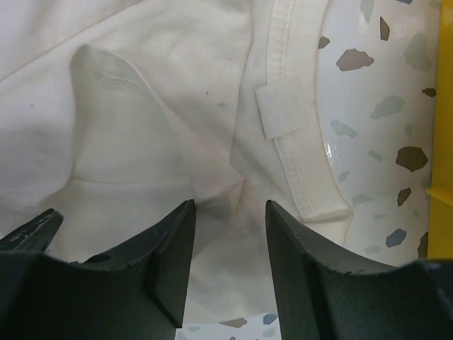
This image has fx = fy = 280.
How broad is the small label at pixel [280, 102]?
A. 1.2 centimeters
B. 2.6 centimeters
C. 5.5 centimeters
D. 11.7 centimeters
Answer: B
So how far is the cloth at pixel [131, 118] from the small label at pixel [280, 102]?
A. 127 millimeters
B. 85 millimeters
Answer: B
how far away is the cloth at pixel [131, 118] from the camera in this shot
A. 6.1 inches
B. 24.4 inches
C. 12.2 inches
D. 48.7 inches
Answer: A
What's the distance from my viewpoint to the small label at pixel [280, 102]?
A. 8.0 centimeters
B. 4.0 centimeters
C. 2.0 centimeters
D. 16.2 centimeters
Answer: D
